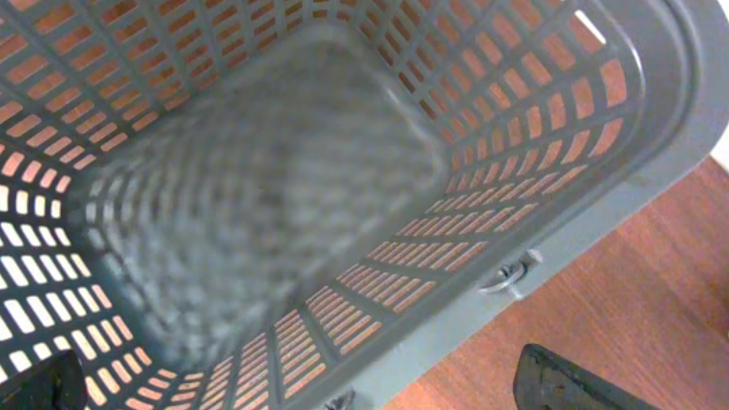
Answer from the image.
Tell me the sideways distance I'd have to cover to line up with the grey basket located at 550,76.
Right: 16.8 cm.
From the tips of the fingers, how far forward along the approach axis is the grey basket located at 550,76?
23.9 cm.
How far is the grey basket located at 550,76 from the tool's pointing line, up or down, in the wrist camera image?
Up: 2.8 cm.
